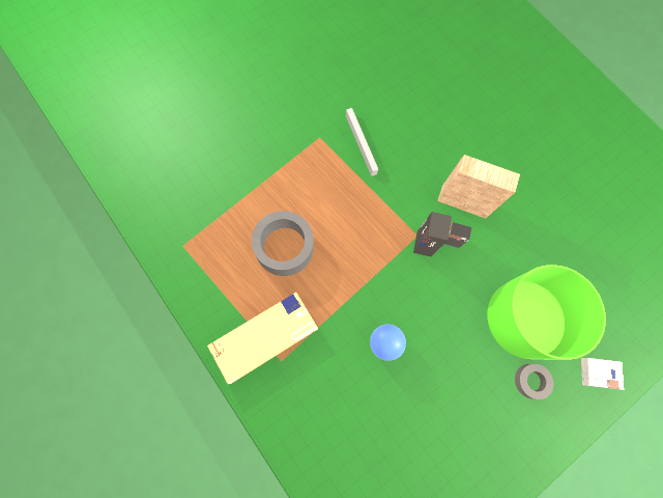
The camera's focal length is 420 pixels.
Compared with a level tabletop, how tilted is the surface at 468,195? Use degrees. 90°.
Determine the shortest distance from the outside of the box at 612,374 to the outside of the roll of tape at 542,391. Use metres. 0.060 meters.
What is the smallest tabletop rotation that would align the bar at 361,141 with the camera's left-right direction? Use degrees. 70°.
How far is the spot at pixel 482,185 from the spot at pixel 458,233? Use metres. 0.090 meters.
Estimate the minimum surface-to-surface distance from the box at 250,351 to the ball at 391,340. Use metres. 0.089 meters.
